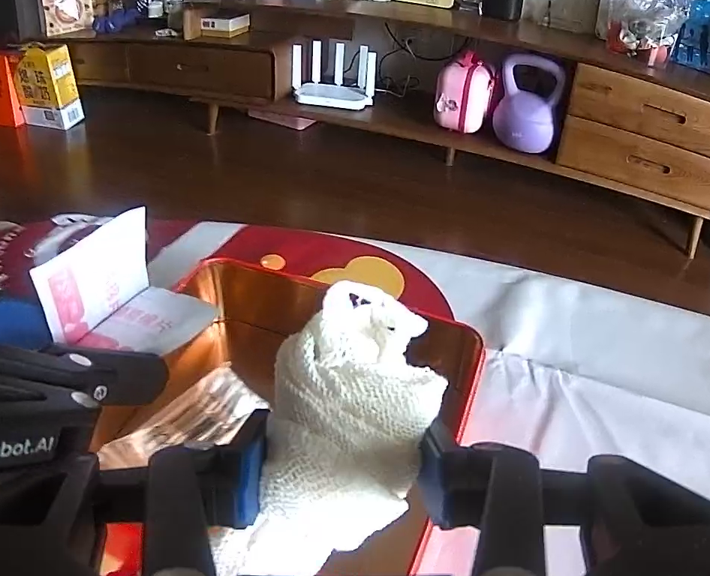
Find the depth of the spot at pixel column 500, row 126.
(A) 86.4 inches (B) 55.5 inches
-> (B) 55.5 inches
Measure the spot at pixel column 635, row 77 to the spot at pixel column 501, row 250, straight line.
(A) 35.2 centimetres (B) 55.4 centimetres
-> (B) 55.4 centimetres
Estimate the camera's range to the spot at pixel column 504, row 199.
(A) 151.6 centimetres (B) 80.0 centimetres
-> (A) 151.6 centimetres
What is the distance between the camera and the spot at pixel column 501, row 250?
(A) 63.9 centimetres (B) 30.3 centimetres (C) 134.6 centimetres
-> (C) 134.6 centimetres
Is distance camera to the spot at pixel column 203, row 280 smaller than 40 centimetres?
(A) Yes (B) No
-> (A) Yes
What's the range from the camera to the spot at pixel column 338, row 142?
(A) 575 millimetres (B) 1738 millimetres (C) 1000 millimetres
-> (B) 1738 millimetres
